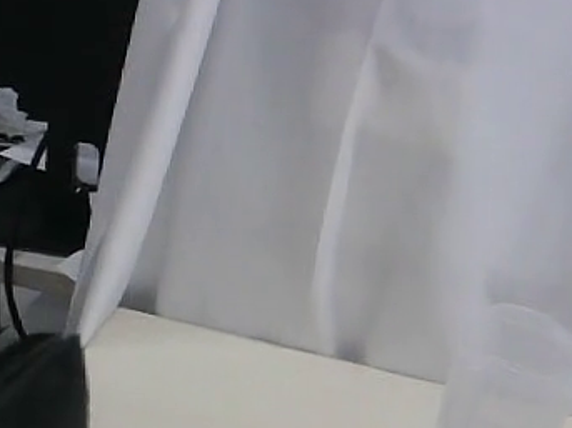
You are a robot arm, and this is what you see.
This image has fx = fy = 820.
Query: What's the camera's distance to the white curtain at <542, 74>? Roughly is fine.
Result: ~0.61 metres
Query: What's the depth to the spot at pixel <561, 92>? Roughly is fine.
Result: ~0.61 metres
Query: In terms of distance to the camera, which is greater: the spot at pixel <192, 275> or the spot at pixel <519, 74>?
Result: The spot at pixel <192, 275>
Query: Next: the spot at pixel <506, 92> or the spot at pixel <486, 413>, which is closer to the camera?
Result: The spot at pixel <486, 413>
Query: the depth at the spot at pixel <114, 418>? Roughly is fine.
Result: ~0.63 metres
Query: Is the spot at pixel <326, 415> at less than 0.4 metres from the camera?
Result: Nope
